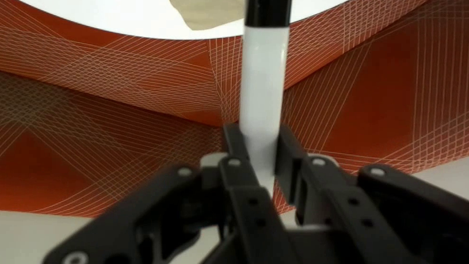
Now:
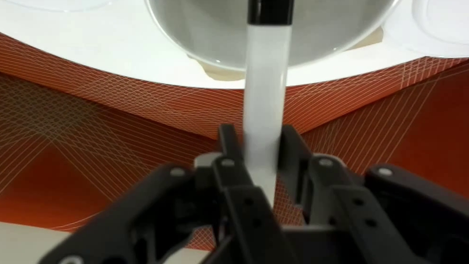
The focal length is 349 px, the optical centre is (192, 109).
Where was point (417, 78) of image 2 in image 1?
[355, 42]
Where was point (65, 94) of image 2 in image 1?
[36, 81]
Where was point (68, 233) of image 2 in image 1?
[51, 215]
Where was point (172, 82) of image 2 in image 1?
[156, 35]
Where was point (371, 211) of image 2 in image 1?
on the gripper
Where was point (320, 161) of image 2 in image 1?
on the gripper
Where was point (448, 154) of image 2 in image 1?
[385, 103]
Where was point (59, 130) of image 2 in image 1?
[33, 116]
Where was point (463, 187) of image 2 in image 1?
[399, 129]
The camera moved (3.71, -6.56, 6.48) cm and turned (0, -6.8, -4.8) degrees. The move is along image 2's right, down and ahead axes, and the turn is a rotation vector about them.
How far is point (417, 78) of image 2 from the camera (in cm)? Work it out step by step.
Same point in image 1: (355, 42)
Lens distortion: small
Corrected for the turn = (355, 42) rotated by (0, 6.8, 4.8) degrees = (414, 54)
Disparity in y = 54 - 78 = -24 px
Pixels from centre = 54 - 109 = -55 px
Depth = (focal length * move down - pixels from centre * move ahead) / disparity = (349 * (-6.56) - (-55) * 6.48) / (-24) = (-2289.44 - (-356.4)) / (-24) = -1933.04 / (-24) = 80.5 cm
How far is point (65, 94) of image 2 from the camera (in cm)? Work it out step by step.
Same point in image 1: (36, 81)
Lens distortion: small
Corrected for the turn = (36, 81) rotated by (0, 6.8, 4.8) degrees = (86, 72)
Disparity in y = 72 - 94 = -22 px
Pixels from centre = 72 - 109 = -37 px
Depth = (focal length * move down - pixels from centre * move ahead) / disparity = (349 * (-6.56) - (-37) * 6.48) / (-22) = (-2289.44 - (-239.76)) / (-22) = -2049.68 / (-22) = 93.2 cm
